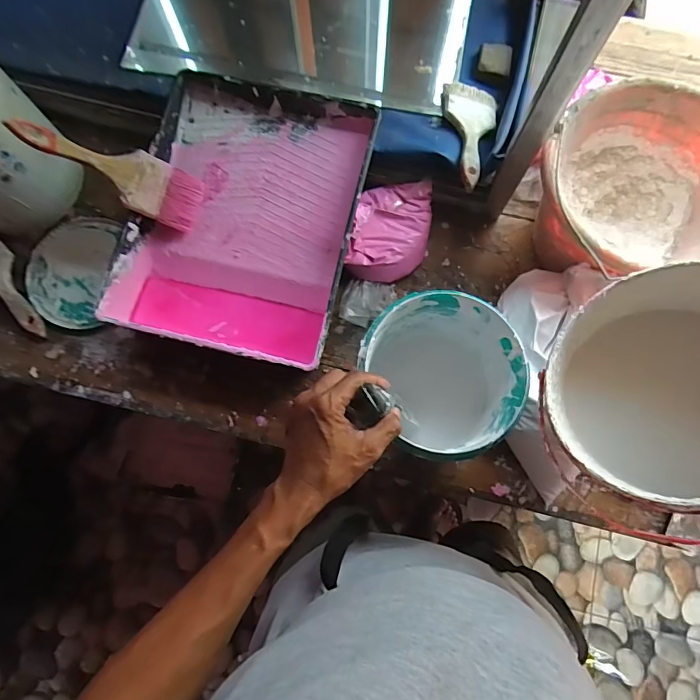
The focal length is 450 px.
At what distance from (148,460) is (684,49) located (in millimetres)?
1566

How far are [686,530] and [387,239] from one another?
52.9 cm

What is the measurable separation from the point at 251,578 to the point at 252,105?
59.5 cm

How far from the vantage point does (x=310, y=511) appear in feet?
1.155

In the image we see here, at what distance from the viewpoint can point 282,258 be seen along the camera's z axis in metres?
0.605

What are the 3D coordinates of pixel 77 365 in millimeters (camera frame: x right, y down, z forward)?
(-373, 22, 620)

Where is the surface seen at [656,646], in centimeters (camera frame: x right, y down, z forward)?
(83.2, 80.6, 119.2)

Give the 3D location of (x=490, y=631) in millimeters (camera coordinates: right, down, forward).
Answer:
(87, 173, 272)

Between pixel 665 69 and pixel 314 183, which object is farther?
pixel 665 69

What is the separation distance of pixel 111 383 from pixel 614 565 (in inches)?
53.48

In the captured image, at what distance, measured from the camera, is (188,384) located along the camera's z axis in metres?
0.606

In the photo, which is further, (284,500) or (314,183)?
(314,183)

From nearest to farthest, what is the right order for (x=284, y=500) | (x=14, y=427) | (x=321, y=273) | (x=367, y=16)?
(x=284, y=500), (x=321, y=273), (x=367, y=16), (x=14, y=427)

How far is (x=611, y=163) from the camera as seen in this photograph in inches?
23.46

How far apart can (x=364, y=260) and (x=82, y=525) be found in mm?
1175

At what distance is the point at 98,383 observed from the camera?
62.0 cm

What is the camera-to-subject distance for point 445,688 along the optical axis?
23.4 centimetres

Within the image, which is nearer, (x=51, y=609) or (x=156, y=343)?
(x=156, y=343)

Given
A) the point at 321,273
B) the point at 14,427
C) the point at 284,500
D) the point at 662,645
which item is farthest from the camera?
the point at 14,427

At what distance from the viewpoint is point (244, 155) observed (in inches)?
24.70

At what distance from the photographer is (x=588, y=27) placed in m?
0.356

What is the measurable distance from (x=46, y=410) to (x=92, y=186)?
0.892 m

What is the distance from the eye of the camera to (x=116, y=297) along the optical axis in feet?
1.900
